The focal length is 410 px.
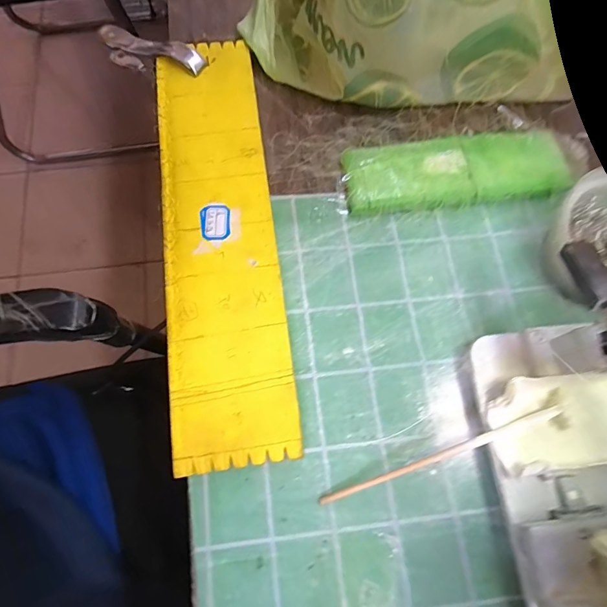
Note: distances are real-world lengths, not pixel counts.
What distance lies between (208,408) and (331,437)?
0.083m

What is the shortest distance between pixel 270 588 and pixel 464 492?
13.3 cm

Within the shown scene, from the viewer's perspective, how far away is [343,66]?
0.317 m

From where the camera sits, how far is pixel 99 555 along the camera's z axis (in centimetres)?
29.1

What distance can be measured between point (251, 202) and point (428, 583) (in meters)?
0.278

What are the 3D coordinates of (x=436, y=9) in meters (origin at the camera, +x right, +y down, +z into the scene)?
(0.096, -0.212, 0.295)

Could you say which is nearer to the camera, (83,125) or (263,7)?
(263,7)

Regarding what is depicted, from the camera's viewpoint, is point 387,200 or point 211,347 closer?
point 211,347

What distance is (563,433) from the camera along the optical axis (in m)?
0.259

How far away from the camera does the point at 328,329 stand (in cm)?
29.4

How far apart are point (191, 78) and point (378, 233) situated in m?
0.208

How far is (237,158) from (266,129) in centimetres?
4.6

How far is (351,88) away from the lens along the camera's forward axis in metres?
0.332

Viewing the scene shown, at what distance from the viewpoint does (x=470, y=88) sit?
344 millimetres

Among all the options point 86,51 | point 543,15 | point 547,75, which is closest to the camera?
point 543,15

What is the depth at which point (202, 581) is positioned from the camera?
0.242m

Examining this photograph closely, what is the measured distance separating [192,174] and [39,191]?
1044mm

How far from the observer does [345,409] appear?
27.6 cm

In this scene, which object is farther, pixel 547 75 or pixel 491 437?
pixel 547 75

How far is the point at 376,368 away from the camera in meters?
0.283

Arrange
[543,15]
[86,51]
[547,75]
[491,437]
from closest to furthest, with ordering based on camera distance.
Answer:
1. [491,437]
2. [543,15]
3. [547,75]
4. [86,51]

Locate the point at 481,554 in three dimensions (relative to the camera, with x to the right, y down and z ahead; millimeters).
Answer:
(109, 154, 251)

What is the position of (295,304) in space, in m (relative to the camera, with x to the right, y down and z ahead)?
(-0.006, 0.001, 0.299)
